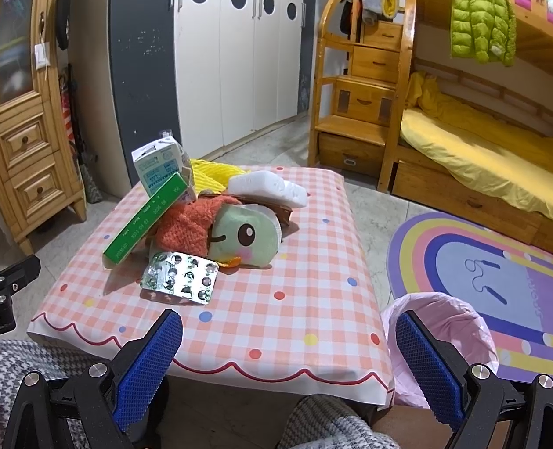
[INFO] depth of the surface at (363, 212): 49.7 in
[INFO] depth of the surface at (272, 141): 81.6 in
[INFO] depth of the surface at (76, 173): 41.5 in
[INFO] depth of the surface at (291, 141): 81.9 in
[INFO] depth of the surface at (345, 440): 7.2 in
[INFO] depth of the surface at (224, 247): 13.5 in
